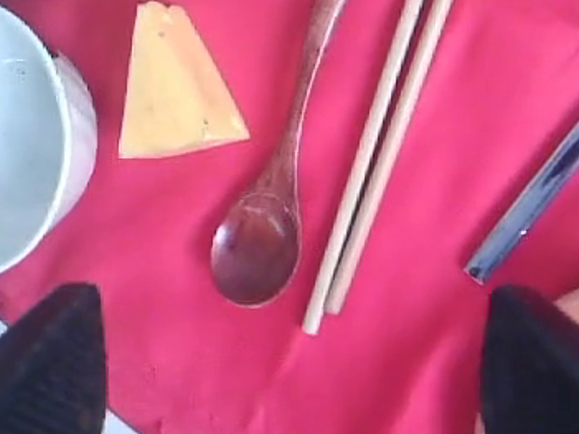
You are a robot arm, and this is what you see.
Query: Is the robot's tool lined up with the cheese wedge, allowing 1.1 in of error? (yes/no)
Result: No.
